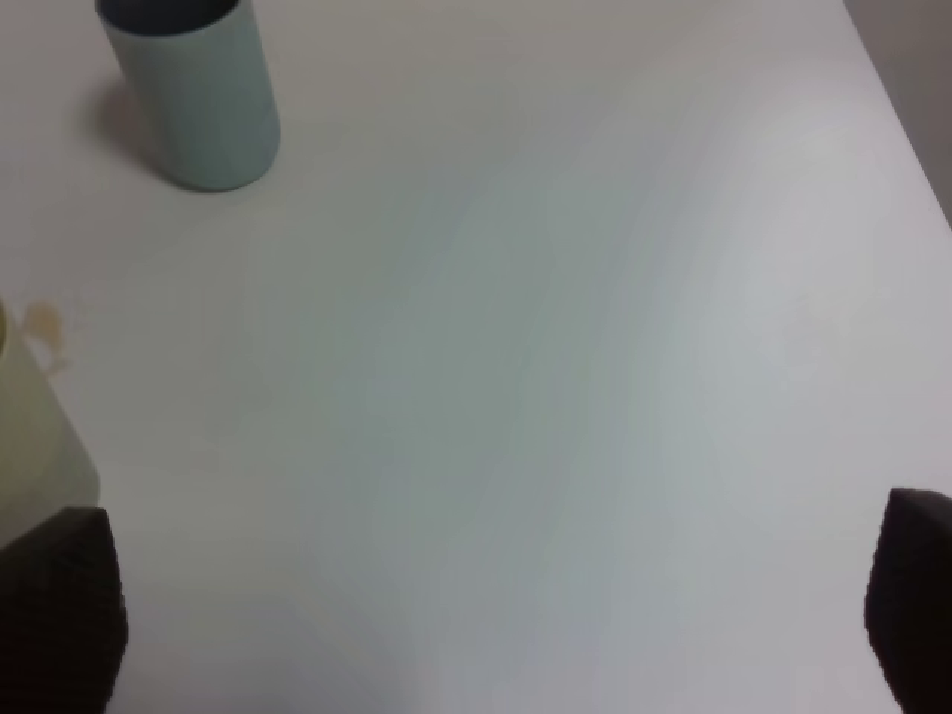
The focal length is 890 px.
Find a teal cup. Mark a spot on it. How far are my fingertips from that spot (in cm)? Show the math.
Where the fingertips would meet: pixel (507, 592), depth ≈ 12.0 cm
Teal cup: pixel (195, 91), depth ≈ 40.5 cm
Ahead = object depth - fingertip depth = 40.5 - 12.0 = 28.5 cm
Right of the fingertips ≈ -12.9 cm
Down from the fingertips ≈ -15.2 cm
Straight-line distance = sqrt(ahead^2 + right^2 + down^2) = sqrt(28.5^2 + (-12.9)^2 + (-15.2)^2) = 34.8 cm
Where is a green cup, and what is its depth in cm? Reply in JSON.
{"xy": [29, 432], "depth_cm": 29.8}
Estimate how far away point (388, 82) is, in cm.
52.4
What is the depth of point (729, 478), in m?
0.367
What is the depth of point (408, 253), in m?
0.444
